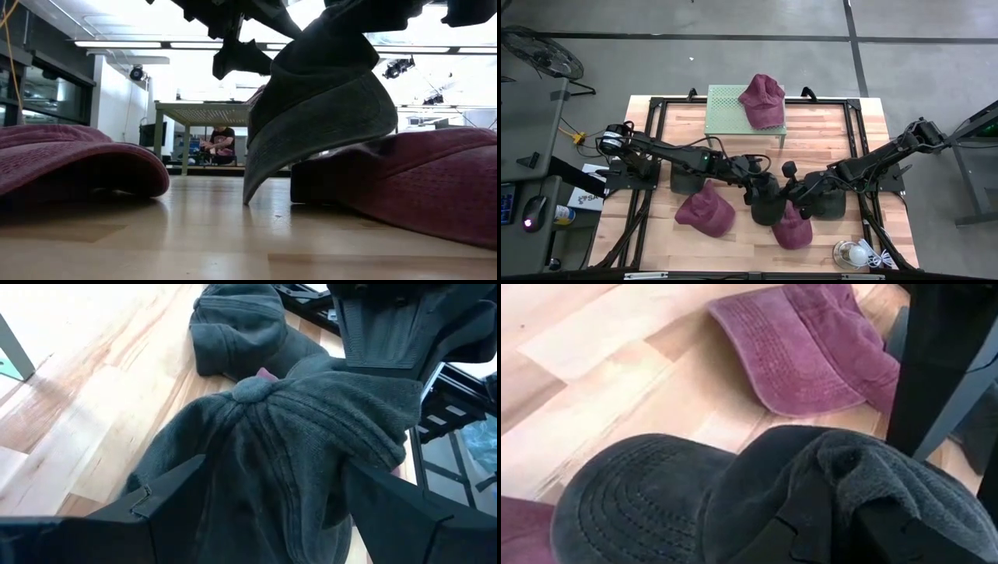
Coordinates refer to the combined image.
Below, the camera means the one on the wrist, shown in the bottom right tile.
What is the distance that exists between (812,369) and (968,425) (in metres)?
0.192

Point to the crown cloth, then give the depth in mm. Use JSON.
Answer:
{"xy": [876, 470], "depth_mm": 87}

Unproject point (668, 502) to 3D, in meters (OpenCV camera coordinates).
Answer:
(-0.030, 0.030, 0.155)

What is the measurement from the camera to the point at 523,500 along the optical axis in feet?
0.759

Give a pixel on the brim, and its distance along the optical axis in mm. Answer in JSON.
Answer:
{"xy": [638, 512], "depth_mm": 157}

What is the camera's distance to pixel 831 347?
33.8 centimetres

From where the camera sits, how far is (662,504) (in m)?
0.155

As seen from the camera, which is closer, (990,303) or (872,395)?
(990,303)

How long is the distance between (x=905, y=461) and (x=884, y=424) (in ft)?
0.990

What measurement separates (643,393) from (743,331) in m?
0.092

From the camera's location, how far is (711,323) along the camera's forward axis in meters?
0.365

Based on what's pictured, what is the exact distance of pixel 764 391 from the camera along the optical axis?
0.316m

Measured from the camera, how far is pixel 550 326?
0.307 metres

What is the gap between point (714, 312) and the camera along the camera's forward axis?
1.072ft

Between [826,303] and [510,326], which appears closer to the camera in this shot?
[510,326]

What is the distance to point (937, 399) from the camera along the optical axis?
4.43 inches

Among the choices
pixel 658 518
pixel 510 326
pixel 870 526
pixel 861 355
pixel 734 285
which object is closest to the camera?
pixel 870 526

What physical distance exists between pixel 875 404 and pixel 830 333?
3.55 inches

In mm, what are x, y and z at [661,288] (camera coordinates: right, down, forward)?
(-80, -125, 368)
